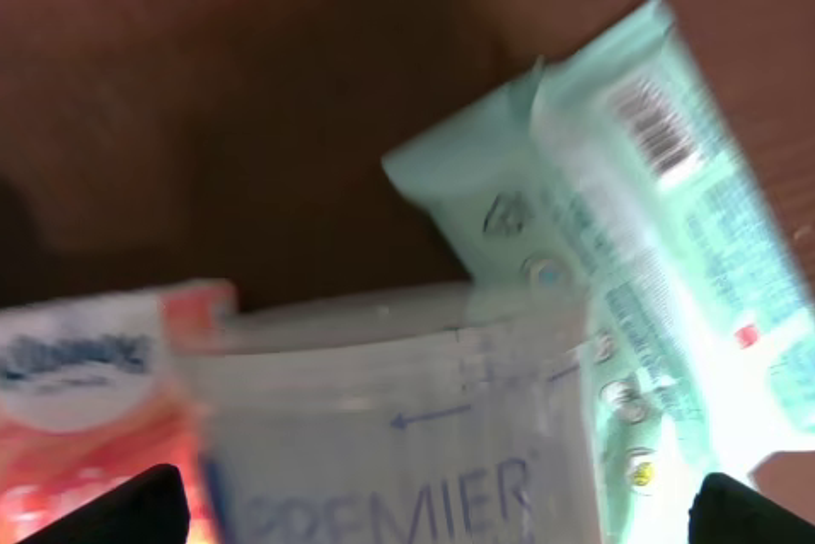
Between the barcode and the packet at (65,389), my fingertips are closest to the packet.
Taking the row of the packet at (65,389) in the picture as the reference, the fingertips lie below it.
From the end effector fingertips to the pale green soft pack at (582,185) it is 3 inches.
